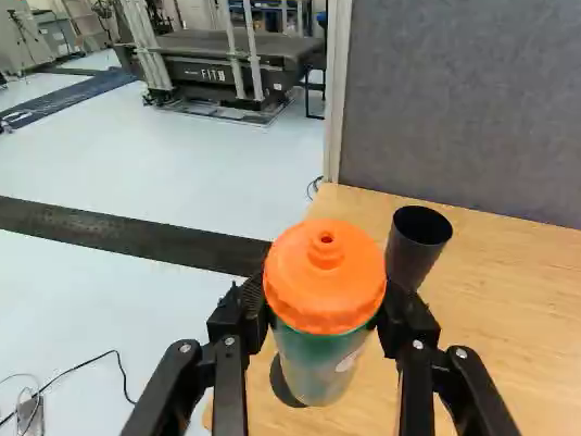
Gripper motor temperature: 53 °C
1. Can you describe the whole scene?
A black gripper is holding a bottle with an orange lid over a light wooden table, with a black cup standing nearby. A grey partition panel runs along the back of the table. Beyond it is a room with a pale floor, a dark strip across the floor and a treadmill-like machine.
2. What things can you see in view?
Bottle, black cup, gripper, wooden table, grey partition, treadmill-like machine, cables
3. How far does the camera sit from the black cup @ x=416, y=245? A rough figure will do. Don't use digits.
thirty-five centimetres
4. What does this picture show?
It shows a robot gripper grasping an orange-topped bottle at a wooden table in a lab-like room.
5. Depth reading at the spot at pixel x=381, y=411? A rough figure will do. Don't use digits.
thirty-four centimetres
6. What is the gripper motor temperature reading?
53 °C
